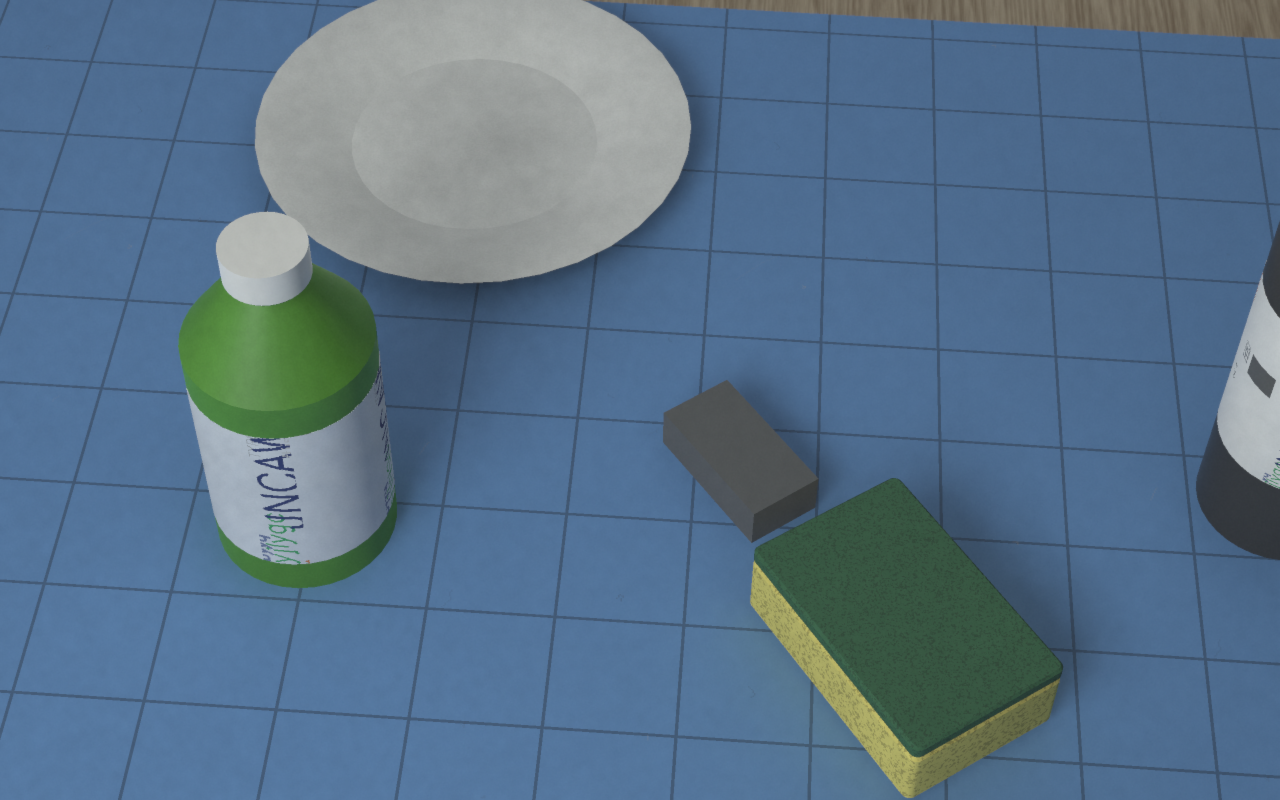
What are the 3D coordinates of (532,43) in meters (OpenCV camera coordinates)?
(-0.048, -0.158, 1.007)

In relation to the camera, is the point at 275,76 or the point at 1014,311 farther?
the point at 275,76

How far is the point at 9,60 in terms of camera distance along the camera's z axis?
1009 millimetres

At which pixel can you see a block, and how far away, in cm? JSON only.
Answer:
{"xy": [740, 460], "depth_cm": 84.5}

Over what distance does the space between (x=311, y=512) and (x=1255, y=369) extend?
333 mm

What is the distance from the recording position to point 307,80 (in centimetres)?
98.4

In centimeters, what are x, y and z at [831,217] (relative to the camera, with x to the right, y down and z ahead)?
(8.0, -7.7, 95.2)

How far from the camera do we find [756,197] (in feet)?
3.15

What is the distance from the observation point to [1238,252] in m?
0.94

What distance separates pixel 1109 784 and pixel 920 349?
20.4cm

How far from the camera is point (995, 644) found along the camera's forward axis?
30.49 inches

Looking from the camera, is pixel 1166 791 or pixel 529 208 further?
pixel 529 208

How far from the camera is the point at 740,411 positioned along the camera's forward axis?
2.822ft

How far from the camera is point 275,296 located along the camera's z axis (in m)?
0.73

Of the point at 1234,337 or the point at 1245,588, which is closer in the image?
the point at 1245,588

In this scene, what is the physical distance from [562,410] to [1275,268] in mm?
277

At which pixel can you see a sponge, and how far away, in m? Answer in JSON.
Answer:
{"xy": [904, 636], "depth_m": 0.776}

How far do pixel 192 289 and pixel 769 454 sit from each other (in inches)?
9.87

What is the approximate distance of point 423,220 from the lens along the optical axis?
94.2cm
